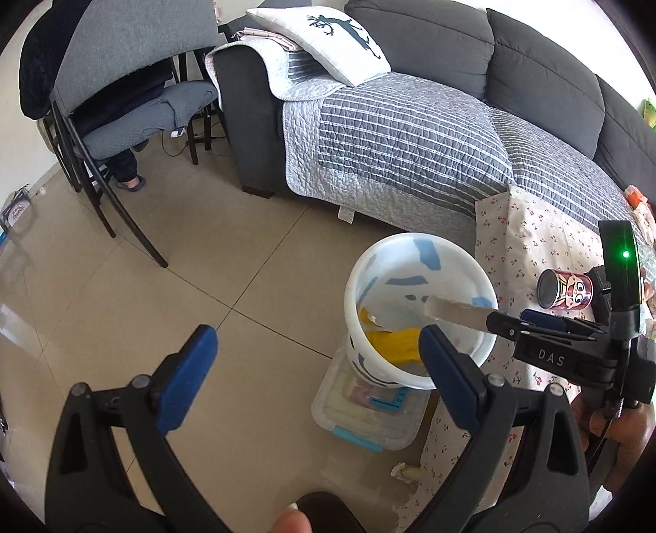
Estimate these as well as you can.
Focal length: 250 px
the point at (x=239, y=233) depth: 74.4 cm
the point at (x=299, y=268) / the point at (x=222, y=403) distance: 38.9 cm
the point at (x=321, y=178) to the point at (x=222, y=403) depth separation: 17.6 cm
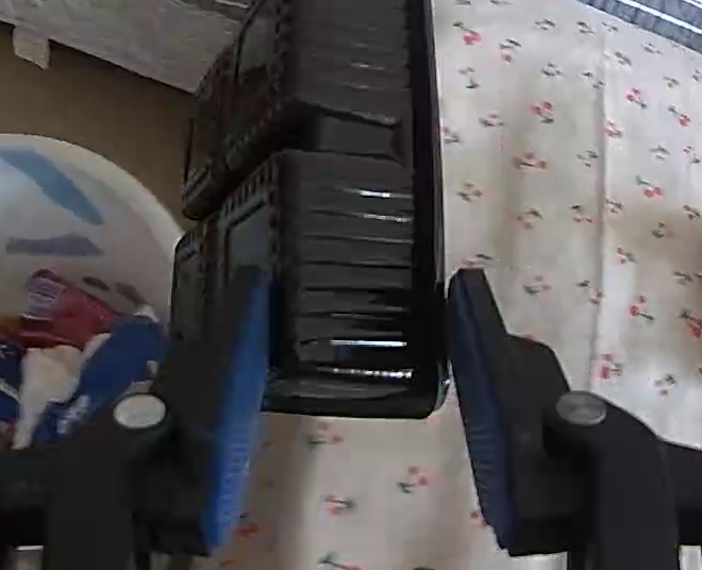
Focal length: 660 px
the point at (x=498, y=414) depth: 8.3 cm
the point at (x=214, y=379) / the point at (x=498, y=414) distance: 3.7 cm
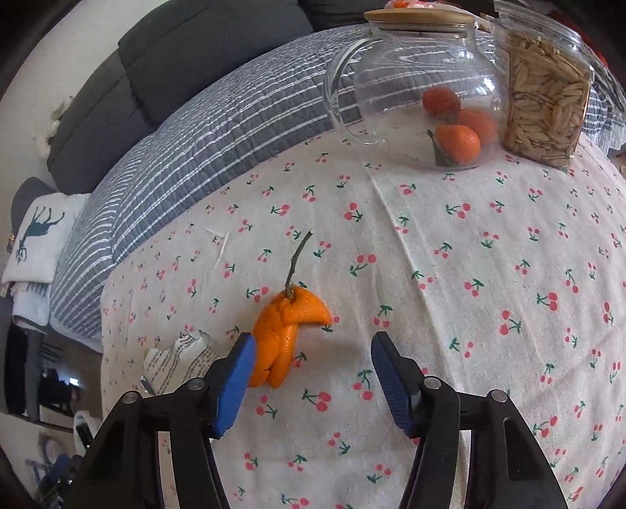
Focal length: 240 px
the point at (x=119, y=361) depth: 21.1 cm
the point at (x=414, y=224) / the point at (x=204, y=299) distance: 17.6 cm
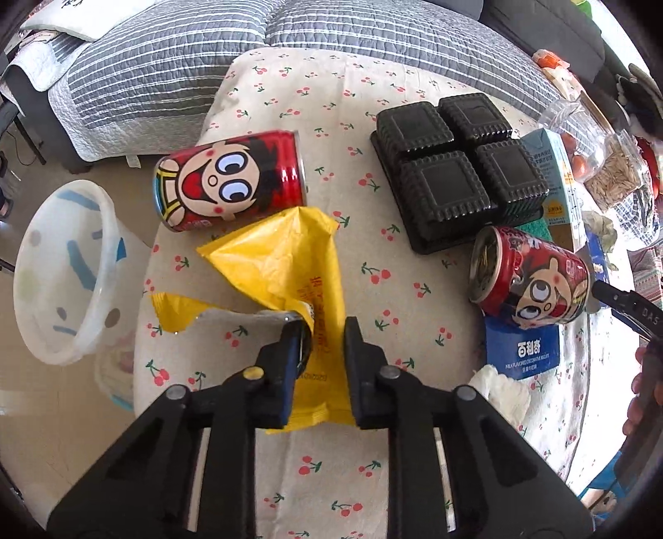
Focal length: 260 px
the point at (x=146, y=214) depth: 49.4 cm
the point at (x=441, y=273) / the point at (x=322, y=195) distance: 9.6 cm
